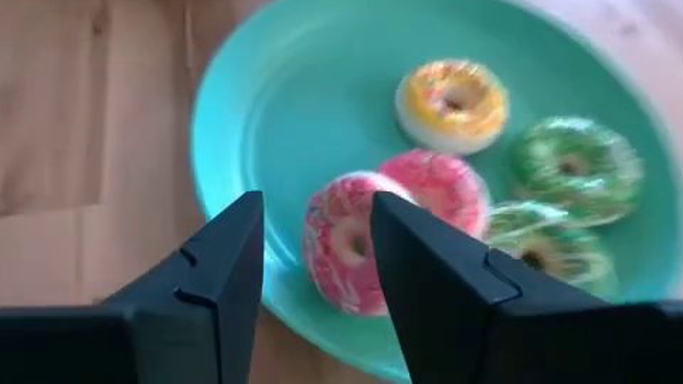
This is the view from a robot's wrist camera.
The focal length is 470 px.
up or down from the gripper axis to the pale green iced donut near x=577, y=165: Down
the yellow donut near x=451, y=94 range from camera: 20.8 centimetres
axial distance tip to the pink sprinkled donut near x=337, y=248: 4.1 centimetres
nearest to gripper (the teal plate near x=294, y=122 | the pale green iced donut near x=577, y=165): The teal plate
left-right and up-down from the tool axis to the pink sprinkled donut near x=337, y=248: Right 0.9 centimetres; down 3.9 centimetres
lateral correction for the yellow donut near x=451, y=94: Right
